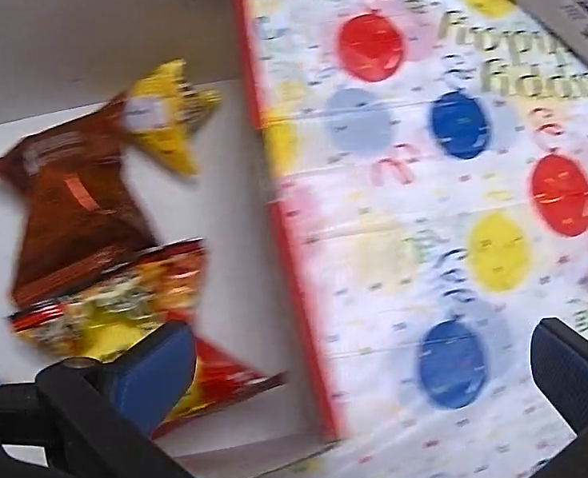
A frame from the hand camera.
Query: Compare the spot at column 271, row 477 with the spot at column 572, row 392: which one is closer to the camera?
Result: The spot at column 572, row 392.
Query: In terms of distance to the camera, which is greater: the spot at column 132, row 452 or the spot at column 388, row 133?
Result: The spot at column 388, row 133.
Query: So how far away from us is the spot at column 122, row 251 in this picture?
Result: Approximately 26.7 cm.
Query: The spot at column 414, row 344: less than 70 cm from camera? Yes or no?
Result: Yes.
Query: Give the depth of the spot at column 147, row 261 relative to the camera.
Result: Approximately 26.9 cm.
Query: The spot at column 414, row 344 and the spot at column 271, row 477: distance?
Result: Approximately 10.0 cm.
